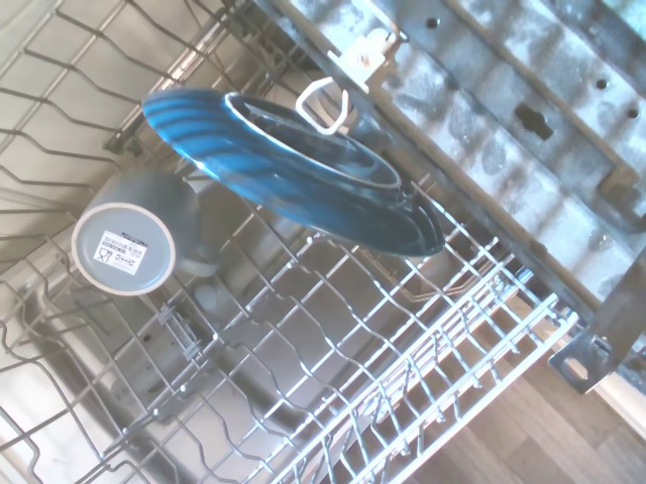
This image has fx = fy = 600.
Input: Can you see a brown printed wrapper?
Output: no
Input: Check whether the camera can see a tilted blue plate.
Output: yes
